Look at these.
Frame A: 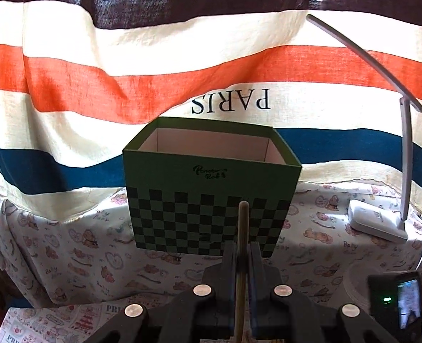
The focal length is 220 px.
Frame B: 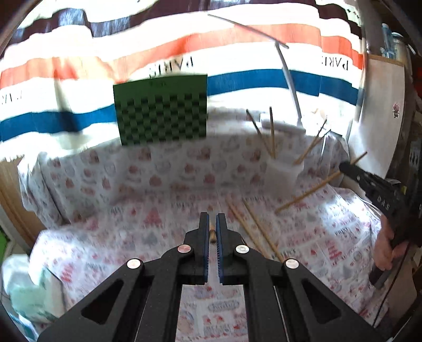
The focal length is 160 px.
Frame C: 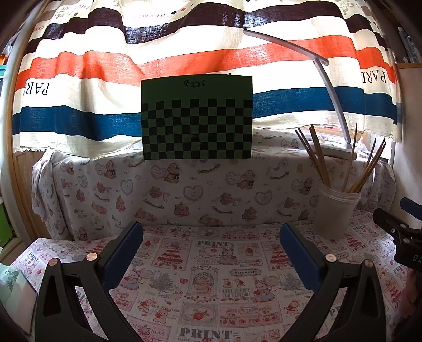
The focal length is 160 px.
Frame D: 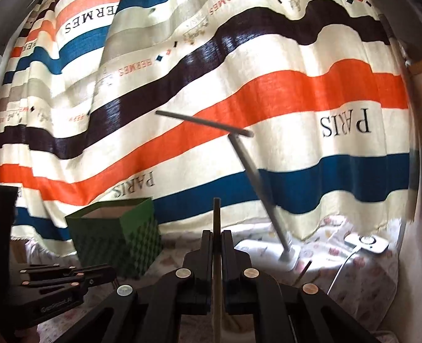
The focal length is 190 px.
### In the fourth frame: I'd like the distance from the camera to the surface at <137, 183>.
451 millimetres

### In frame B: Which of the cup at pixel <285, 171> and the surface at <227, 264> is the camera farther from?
The cup at pixel <285, 171>

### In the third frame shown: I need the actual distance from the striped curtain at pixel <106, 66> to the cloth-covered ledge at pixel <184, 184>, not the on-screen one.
298 millimetres

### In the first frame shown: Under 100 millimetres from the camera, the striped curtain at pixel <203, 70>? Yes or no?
No

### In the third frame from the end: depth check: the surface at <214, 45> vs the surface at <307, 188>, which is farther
The surface at <307, 188>

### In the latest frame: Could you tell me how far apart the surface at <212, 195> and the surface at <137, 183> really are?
194 millimetres

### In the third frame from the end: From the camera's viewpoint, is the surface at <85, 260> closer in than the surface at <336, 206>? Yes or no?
Yes

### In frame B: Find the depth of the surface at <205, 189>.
412 millimetres

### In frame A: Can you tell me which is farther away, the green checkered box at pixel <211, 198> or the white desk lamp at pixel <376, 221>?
The white desk lamp

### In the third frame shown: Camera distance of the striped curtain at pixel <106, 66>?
220 millimetres

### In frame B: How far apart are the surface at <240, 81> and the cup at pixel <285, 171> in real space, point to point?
269 millimetres

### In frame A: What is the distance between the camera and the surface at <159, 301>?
323 millimetres

